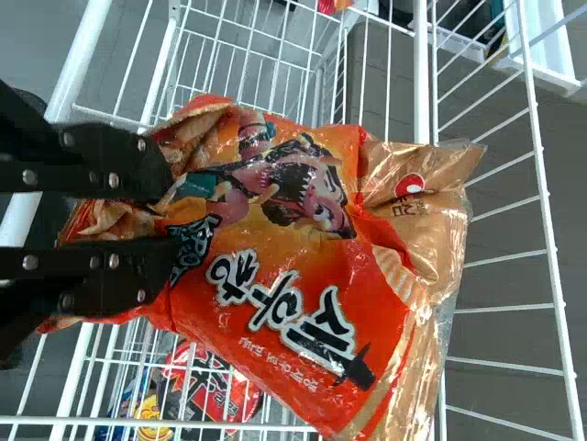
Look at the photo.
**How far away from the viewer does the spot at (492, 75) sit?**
The camera is 62.4 centimeters from the spot at (492, 75).

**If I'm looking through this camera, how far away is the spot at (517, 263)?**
Its depth is about 52.2 centimeters.

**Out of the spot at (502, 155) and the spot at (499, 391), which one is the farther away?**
That would be the spot at (502, 155).

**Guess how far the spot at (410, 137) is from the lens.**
Somewhere near 53.8 centimeters.

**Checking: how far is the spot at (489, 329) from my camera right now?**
Roughly 47.6 centimeters.

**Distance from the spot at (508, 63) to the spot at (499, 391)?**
Somewhere around 105.4 centimeters.

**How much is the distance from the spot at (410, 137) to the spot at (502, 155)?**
approx 16.6 centimeters

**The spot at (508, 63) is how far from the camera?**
Roughly 112.4 centimeters.

